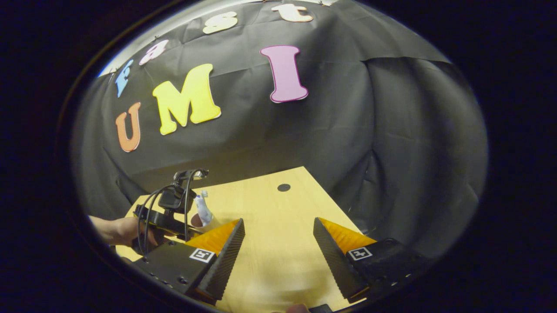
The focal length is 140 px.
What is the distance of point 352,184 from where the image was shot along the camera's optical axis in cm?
77.6

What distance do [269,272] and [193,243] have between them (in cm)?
26.4

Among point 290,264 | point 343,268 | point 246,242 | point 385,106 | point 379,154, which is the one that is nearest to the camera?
point 343,268

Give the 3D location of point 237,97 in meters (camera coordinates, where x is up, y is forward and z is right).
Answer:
(0.339, 0.506, -0.160)

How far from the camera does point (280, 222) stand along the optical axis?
0.399 metres

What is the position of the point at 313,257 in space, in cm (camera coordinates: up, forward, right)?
(-23.3, 27.1, 8.7)

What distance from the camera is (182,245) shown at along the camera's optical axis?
7.2 centimetres

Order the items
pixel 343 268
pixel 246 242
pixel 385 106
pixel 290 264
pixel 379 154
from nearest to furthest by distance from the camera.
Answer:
pixel 343 268
pixel 290 264
pixel 246 242
pixel 385 106
pixel 379 154

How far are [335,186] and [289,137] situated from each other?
41.9 centimetres

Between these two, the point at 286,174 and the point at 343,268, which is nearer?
the point at 343,268

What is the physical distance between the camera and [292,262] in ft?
0.879

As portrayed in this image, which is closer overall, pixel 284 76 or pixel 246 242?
pixel 246 242

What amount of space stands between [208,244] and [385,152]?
0.783m

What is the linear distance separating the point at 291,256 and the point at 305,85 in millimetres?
682

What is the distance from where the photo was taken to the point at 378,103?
1.615 ft

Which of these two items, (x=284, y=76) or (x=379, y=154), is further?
(x=379, y=154)

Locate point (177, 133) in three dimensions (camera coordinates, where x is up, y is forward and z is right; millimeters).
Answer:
(192, 529, -459)

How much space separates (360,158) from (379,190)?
0.244 metres

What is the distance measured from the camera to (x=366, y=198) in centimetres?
77.0

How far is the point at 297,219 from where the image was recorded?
0.398 m

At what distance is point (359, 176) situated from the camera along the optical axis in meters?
0.749

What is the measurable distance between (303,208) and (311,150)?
12.98 inches

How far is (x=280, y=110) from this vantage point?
54.8 cm
